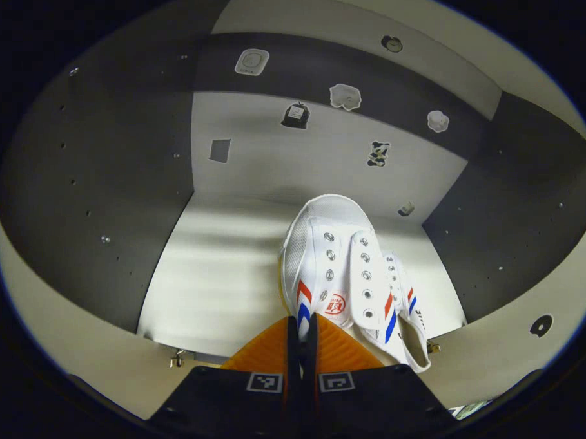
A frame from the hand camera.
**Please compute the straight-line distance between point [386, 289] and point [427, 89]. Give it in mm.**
324 millimetres

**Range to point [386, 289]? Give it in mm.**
142 millimetres

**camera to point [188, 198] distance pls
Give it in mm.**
327 millimetres

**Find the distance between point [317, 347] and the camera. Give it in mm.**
86 millimetres

